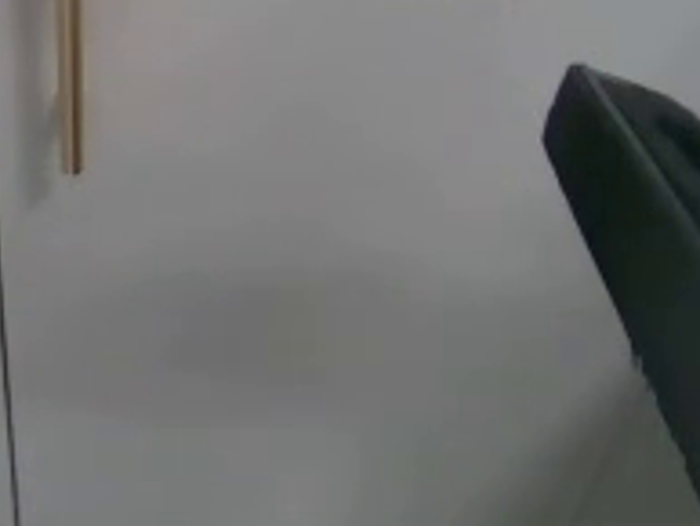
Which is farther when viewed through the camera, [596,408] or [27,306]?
[596,408]

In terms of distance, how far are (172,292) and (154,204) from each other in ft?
0.225

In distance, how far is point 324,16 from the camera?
1.694 feet

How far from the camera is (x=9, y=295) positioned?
0.610 meters

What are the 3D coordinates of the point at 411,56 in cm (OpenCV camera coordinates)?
(2.5, -9.2, 54.6)

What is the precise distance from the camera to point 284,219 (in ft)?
2.007

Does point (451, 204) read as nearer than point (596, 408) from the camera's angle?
Yes

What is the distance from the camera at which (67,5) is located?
457 mm

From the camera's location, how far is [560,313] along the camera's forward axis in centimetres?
72.4

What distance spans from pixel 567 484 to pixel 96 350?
0.365 metres

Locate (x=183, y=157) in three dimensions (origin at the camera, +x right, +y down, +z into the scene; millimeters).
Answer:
(-79, -50, 563)

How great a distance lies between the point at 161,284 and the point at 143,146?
0.341ft

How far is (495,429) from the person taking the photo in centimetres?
80.7

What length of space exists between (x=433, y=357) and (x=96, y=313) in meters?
0.204

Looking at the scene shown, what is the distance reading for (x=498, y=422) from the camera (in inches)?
31.51

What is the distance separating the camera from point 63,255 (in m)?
0.597

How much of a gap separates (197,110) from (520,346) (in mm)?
282

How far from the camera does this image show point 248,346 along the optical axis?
68.7 cm

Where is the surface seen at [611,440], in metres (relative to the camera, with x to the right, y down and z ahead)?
(0.158, 0.111, 0.840)

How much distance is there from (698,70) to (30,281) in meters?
0.333
